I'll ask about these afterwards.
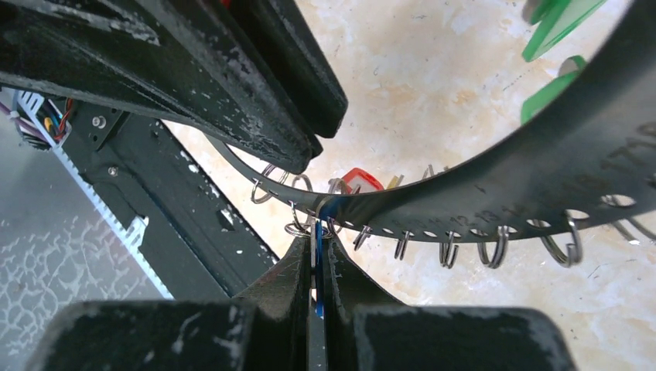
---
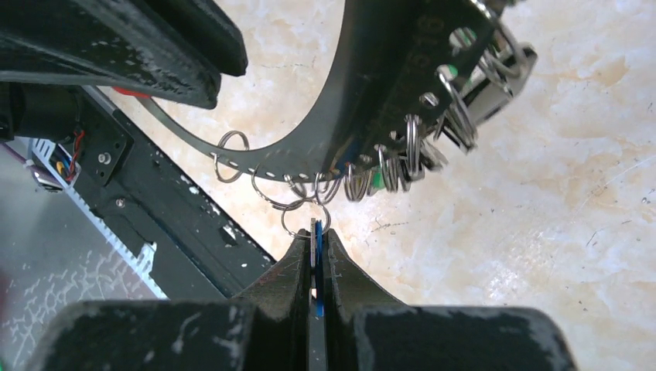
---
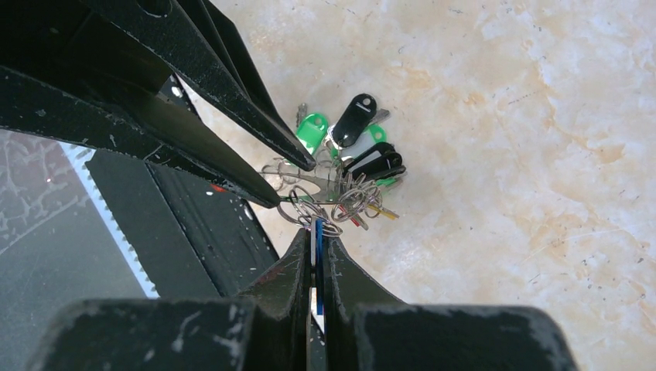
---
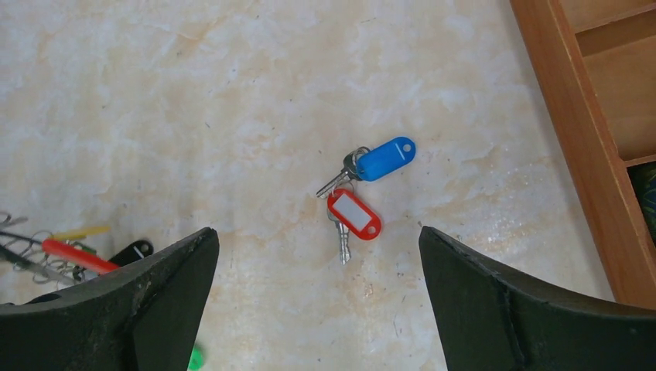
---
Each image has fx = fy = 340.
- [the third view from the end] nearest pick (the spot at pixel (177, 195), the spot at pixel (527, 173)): spot at pixel (527, 173)
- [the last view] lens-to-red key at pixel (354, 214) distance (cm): 26.4
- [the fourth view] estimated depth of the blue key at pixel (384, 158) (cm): 25.8
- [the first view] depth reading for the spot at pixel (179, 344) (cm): 3.0
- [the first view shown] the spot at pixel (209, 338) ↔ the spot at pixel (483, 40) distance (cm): 27.9
